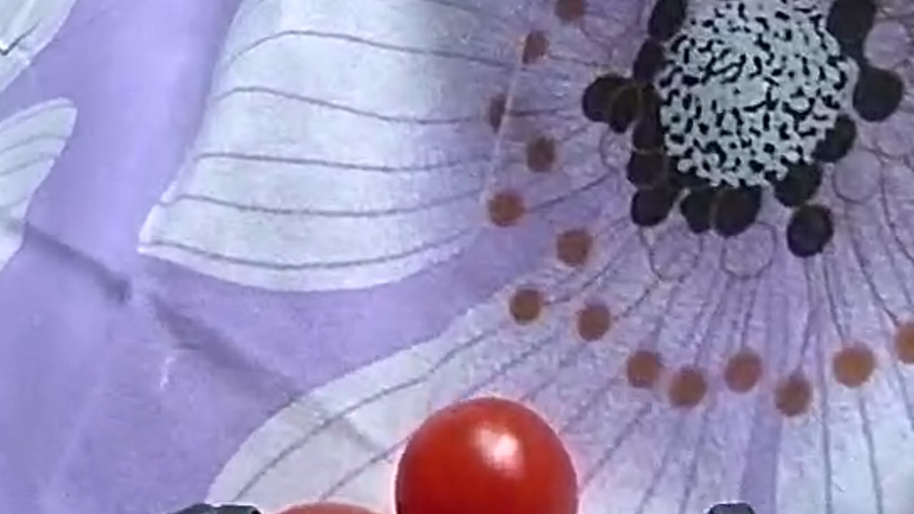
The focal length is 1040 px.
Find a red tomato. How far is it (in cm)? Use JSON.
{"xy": [483, 477], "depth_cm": 14.3}
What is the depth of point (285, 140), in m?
0.189
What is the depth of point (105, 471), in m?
0.171
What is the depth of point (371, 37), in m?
0.196
